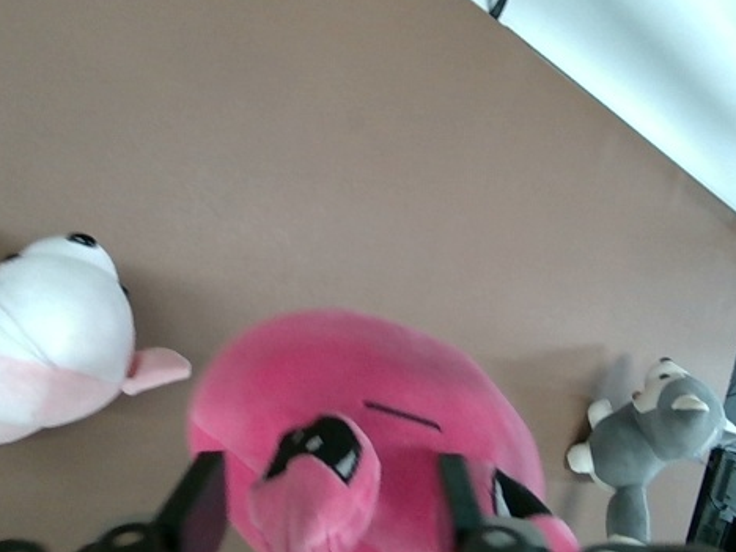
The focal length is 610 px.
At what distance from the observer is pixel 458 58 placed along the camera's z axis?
651mm

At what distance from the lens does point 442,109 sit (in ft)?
2.120

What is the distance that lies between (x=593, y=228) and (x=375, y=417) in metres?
0.708

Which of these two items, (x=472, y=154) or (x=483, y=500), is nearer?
(x=483, y=500)

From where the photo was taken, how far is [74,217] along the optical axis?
45.8 cm

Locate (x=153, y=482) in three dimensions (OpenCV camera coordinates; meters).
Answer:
(-0.182, 0.175, 0.516)

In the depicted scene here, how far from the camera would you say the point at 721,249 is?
3.337 ft

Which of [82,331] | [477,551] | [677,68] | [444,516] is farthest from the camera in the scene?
[677,68]

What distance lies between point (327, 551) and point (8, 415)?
0.253 meters

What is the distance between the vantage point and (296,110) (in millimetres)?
551

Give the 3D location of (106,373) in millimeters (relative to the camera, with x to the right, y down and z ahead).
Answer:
(-145, 54, 335)

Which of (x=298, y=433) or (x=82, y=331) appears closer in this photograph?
(x=298, y=433)

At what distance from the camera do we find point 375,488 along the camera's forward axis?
0.155 metres

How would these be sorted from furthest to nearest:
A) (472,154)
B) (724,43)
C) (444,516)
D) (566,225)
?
(724,43) → (566,225) → (472,154) → (444,516)

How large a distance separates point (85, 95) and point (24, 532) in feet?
1.103

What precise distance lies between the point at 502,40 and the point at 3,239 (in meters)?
0.538

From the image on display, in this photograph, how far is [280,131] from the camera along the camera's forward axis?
21.47 inches

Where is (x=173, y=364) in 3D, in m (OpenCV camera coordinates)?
(-0.120, 0.054, 0.375)

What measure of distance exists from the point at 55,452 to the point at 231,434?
360 mm

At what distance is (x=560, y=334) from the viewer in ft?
2.623

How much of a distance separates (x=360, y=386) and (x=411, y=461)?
0.028 metres

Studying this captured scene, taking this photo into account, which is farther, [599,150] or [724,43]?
[724,43]

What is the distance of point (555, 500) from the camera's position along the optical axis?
32.89 inches
